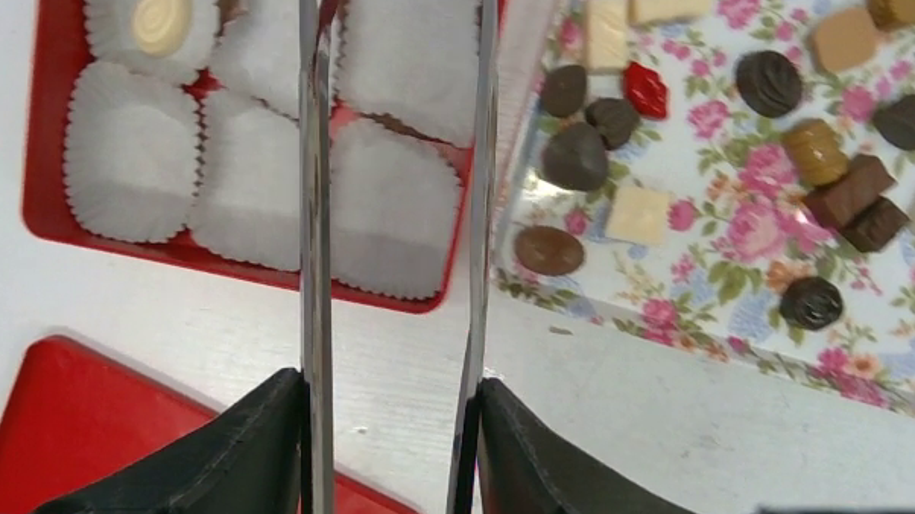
Suppose the gripper grabbed at its current spot and missed the cream square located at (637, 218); from the camera's view, was the cream square to the left or right of the miss?
A) right
B) left
A) right
In an image editor, if I drag the cream square horizontally until it overlaps the gripper, which direction, left or right, do I drag?
A) left
B) right
A) left
